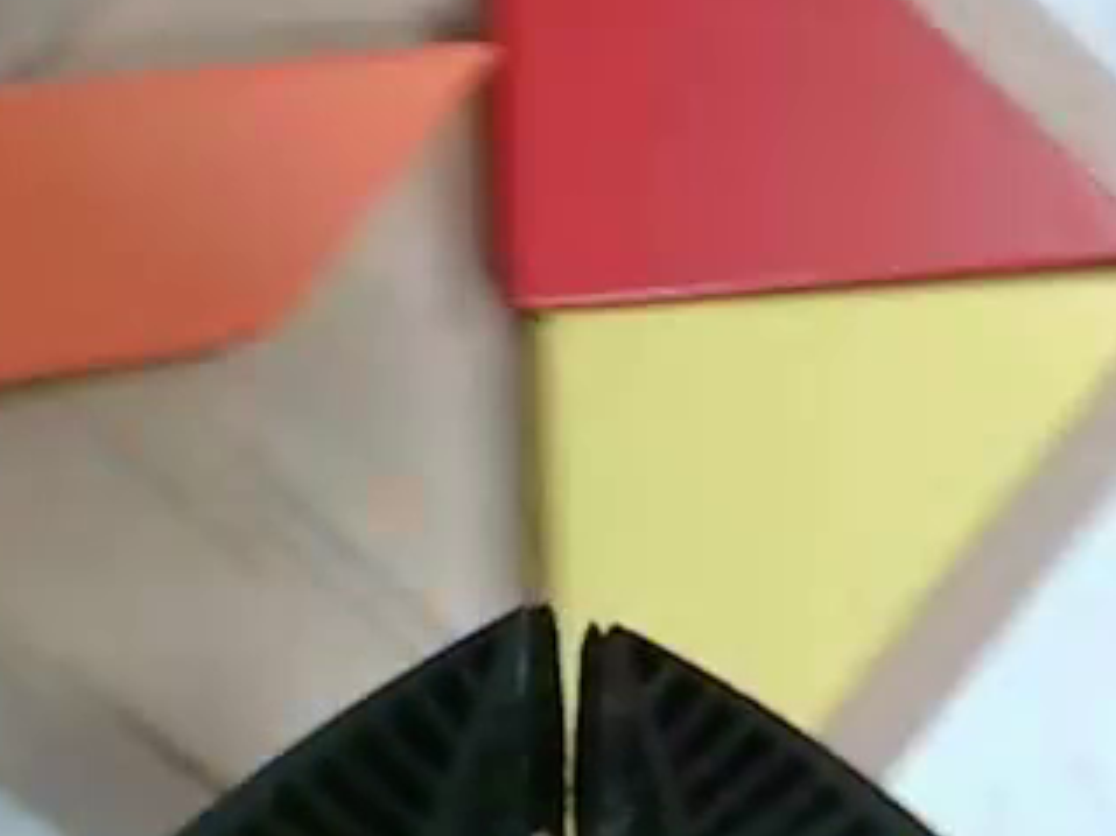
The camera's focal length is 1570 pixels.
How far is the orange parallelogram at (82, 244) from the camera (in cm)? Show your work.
Actual size ≈ 2.7 cm
Opposite edges: (57, 81), (102, 372)
Size in the image = sqrt((102 - 57)^2 + (372 - 81)^2) = 294 px
Depth = focal length * actual size / size in the image = 1570 * 2.7 / 294 = 14.4 cm
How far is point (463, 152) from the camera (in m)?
0.157
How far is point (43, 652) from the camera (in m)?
0.149
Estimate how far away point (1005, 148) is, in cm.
16.1
